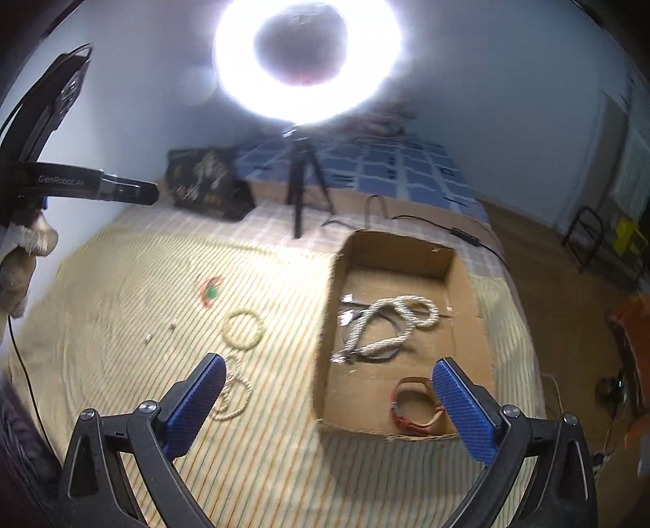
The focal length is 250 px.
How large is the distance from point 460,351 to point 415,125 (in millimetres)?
1551

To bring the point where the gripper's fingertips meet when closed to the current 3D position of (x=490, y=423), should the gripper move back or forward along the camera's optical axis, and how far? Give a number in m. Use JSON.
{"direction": "back", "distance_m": 0.070}

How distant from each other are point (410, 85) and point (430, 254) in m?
1.442

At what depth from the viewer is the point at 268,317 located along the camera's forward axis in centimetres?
31.3

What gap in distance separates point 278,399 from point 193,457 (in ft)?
0.383

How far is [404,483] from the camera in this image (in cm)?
17.5

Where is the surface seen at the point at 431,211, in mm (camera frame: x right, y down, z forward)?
(249, -169, 543)

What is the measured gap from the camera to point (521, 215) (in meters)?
1.428

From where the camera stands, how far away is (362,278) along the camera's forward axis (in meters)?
0.359

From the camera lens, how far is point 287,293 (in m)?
0.342

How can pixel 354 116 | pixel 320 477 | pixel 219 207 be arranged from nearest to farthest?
pixel 320 477 → pixel 219 207 → pixel 354 116

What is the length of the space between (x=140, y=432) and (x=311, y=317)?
270mm

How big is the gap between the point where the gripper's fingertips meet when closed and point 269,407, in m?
0.152

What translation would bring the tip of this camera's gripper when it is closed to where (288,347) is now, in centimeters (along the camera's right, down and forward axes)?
(-4.7, 3.9, 15.5)

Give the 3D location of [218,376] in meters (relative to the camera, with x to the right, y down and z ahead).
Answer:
(-0.048, 0.042, 0.098)

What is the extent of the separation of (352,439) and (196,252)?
0.378m

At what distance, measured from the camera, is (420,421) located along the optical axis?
216 mm

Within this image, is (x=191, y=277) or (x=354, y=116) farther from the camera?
(x=354, y=116)

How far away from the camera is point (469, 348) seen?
0.251m

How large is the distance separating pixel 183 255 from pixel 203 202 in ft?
0.474

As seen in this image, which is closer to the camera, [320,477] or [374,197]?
[320,477]

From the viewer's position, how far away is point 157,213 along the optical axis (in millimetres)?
498

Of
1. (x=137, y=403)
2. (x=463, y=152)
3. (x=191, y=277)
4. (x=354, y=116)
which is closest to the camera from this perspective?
(x=137, y=403)

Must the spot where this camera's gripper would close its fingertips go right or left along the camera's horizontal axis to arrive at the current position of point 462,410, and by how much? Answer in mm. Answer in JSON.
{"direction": "right", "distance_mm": 51}

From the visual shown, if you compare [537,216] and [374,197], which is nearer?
[374,197]

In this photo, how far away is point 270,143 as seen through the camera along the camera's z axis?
37.79 inches

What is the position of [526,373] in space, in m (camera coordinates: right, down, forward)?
(0.278, 0.127, 0.248)
